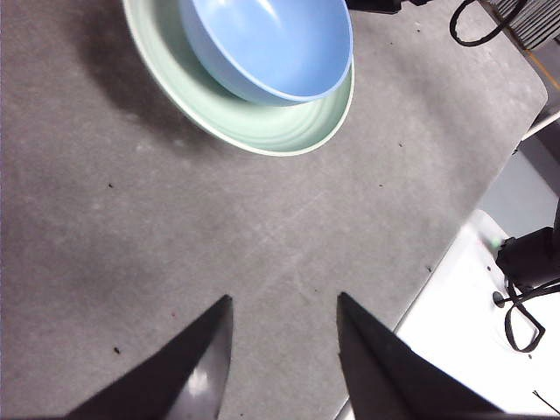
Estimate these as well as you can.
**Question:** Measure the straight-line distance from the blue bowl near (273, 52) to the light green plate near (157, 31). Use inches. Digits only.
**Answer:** 4.3

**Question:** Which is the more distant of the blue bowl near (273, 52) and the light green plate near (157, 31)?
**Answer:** blue bowl

